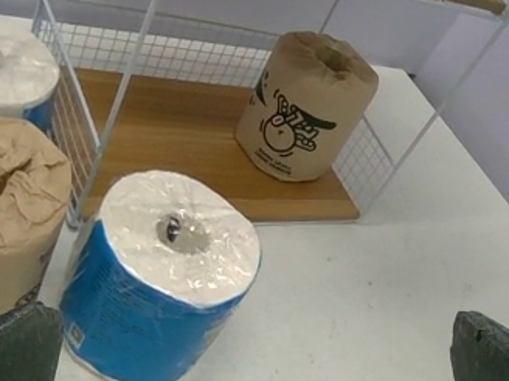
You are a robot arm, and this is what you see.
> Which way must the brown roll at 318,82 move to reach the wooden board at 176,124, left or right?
Left
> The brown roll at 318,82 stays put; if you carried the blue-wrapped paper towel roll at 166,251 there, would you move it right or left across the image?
Right
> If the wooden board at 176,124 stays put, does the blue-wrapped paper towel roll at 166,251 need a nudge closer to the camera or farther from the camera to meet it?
Farther
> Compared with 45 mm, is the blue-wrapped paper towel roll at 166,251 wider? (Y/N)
Y
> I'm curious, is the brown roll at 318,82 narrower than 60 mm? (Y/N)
N
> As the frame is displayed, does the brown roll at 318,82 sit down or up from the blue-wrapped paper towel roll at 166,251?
Up
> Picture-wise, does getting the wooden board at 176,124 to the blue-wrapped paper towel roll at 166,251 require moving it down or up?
Down
